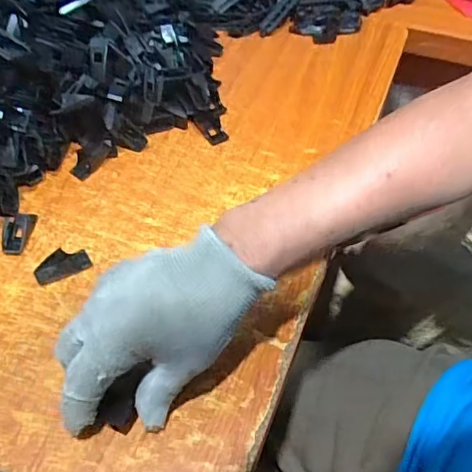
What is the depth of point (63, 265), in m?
0.39
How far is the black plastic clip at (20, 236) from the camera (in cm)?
41.3
